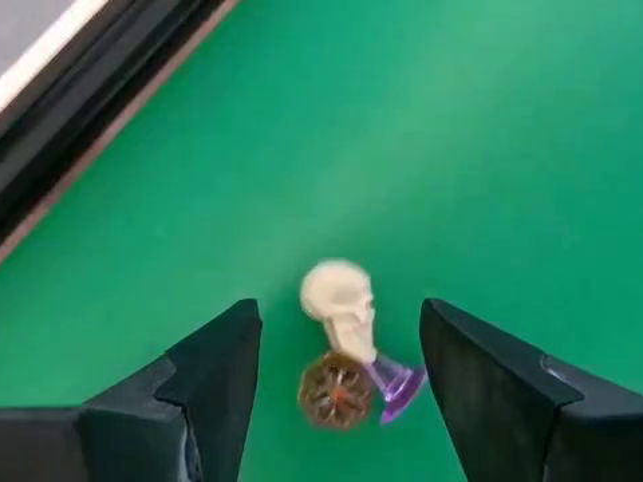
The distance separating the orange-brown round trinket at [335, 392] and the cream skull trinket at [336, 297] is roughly 3.0 centimetres.
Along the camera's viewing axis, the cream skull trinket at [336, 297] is 13.1 centimetres out.
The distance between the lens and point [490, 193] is 15.5 centimetres.
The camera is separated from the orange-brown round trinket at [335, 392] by 13.3 centimetres.
